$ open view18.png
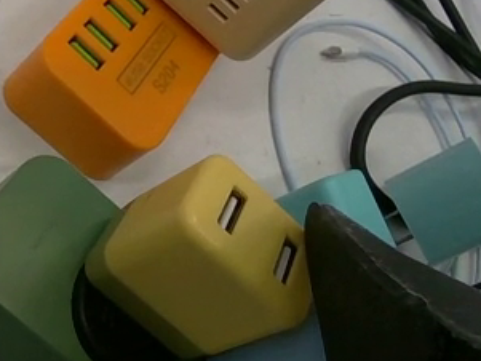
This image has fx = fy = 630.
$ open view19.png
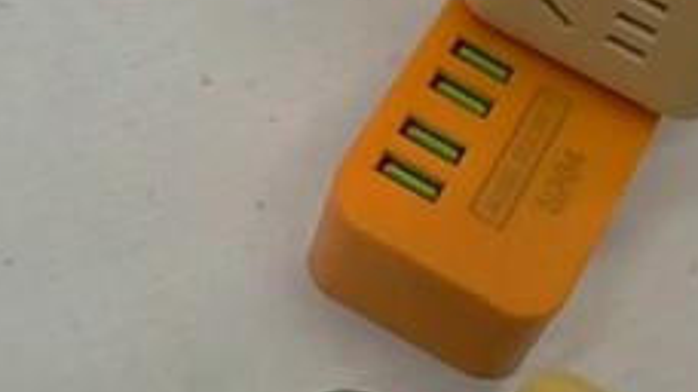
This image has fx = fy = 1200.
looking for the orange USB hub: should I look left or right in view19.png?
right
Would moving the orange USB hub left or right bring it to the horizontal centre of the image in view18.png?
right
